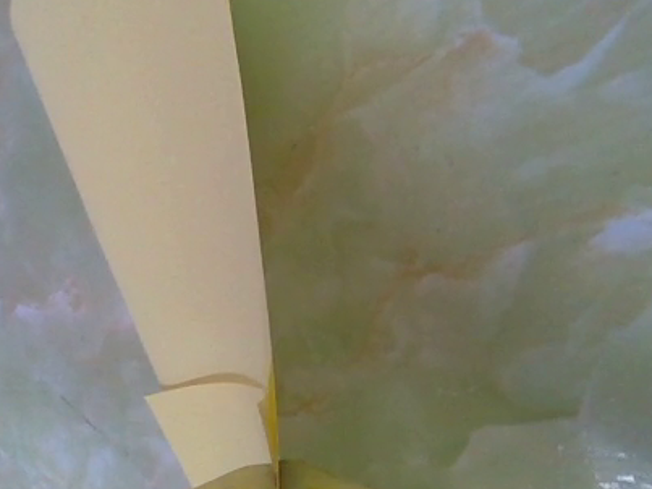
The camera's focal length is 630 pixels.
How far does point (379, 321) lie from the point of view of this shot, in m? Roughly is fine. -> 0.12 m.
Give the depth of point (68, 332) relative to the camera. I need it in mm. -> 184 mm.
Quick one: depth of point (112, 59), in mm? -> 143 mm.
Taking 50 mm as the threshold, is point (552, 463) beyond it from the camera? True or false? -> True.
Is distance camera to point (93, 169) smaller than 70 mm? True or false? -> False.
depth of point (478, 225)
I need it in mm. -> 105 mm.
